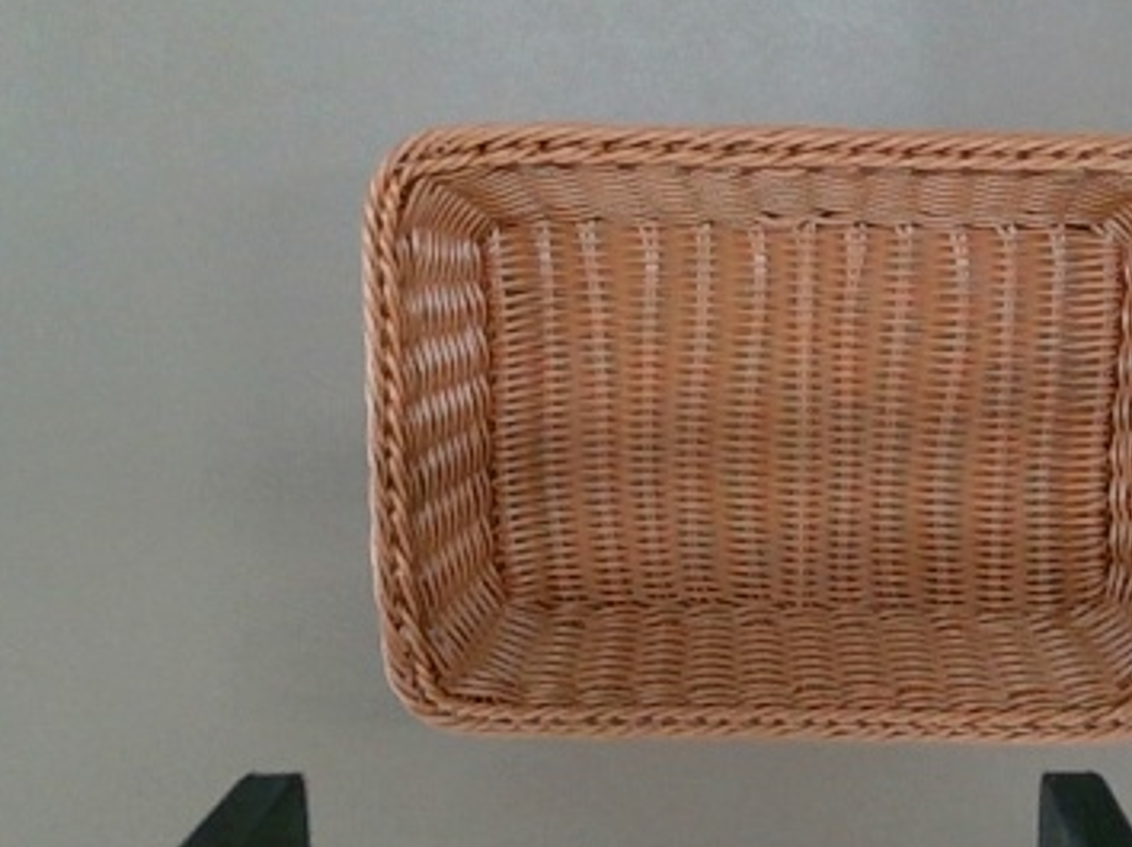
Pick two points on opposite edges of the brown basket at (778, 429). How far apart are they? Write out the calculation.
True span ≈ 23.8 cm
Opposite edges: (801, 733), (809, 132)
Span in pixels = √((809 - 801)² + (733 - 132)²) = 601 px
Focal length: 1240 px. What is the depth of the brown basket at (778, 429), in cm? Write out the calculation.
Distance from the camera = focal length × true span / span in pixels = 1240 × 23.8 / 601 = 49.1 cm
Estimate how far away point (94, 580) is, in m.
0.555
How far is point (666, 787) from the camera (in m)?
0.571
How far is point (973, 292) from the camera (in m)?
0.537
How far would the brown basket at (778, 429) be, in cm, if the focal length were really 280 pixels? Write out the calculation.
Distance from the camera = focal length × true span / span in pixels = 280 × 23.8 / 601 = 11.1 cm
